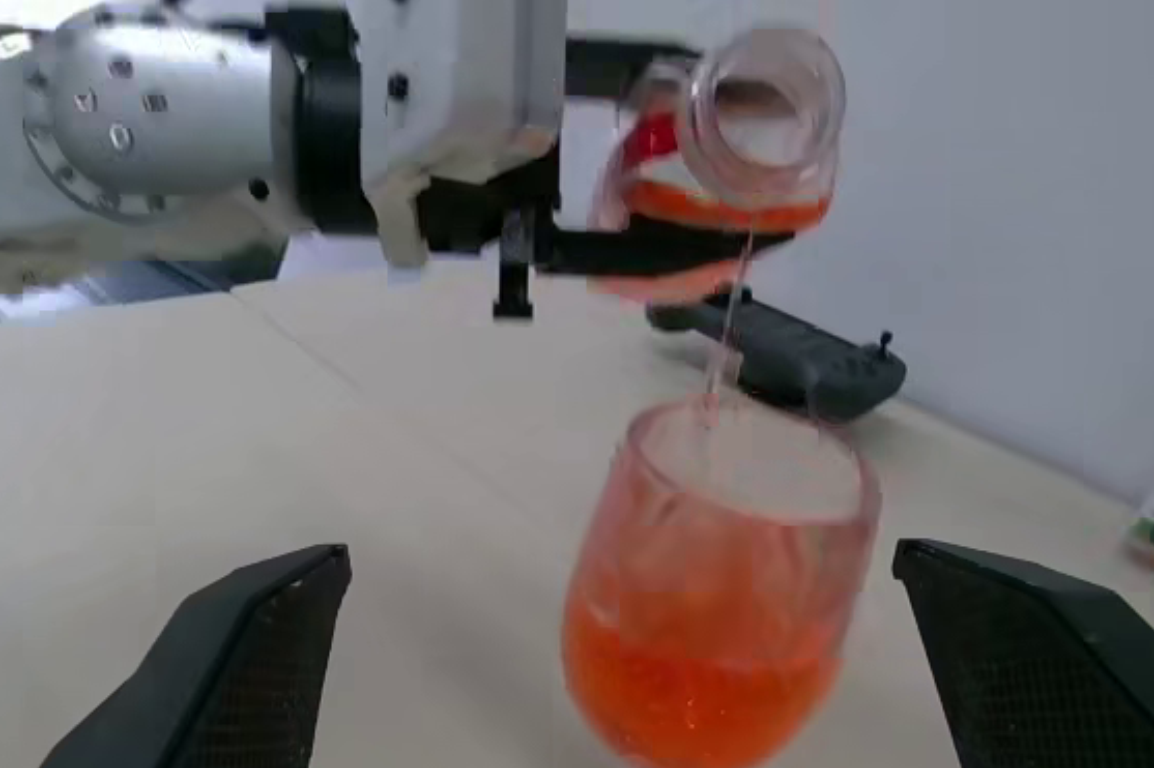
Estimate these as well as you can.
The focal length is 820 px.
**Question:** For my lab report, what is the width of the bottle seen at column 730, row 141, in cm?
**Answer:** 5.3

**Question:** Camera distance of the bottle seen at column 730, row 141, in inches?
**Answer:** 7.8

